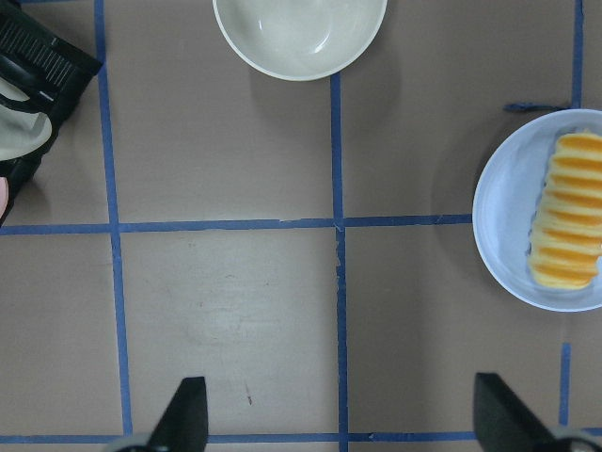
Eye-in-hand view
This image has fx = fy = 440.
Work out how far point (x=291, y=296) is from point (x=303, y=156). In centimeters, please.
14.9 cm
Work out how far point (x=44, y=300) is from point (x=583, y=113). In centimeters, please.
59.1 cm
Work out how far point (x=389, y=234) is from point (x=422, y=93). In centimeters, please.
14.8 cm
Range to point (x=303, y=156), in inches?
17.9 in
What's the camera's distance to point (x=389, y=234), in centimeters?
46.1 cm
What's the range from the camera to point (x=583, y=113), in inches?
16.6 in
